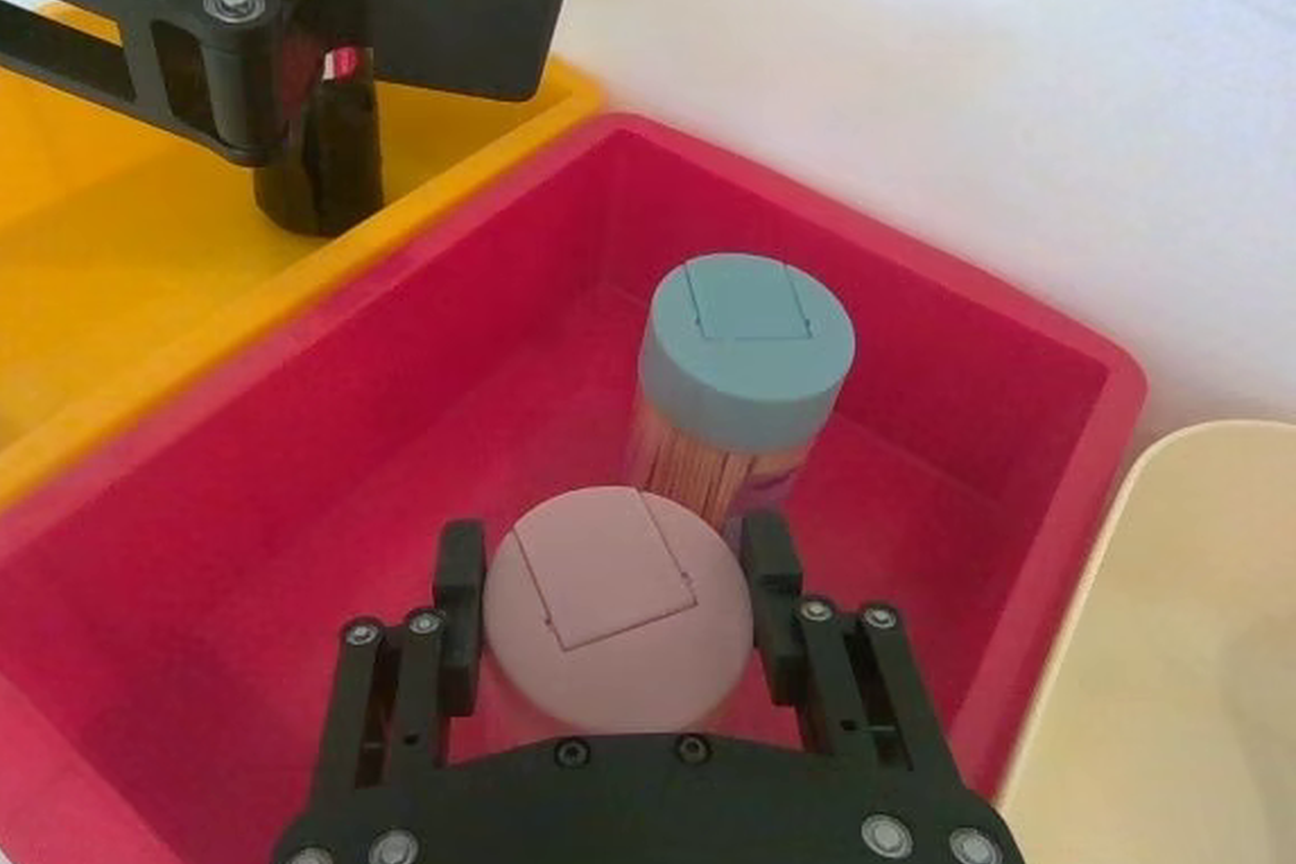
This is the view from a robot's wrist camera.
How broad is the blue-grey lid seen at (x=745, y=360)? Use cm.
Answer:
5 centimetres
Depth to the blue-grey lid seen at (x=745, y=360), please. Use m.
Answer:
0.20 metres
